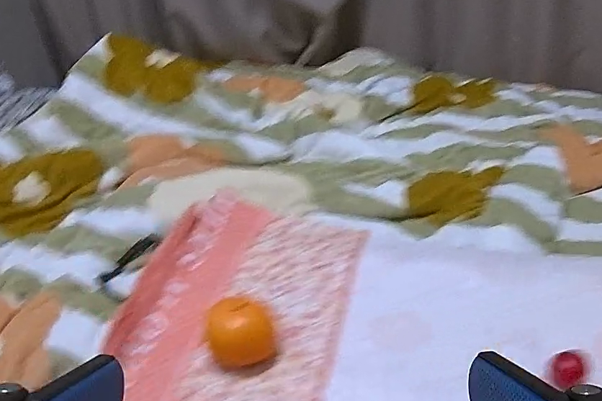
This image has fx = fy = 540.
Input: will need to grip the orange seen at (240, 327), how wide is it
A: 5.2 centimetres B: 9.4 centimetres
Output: A
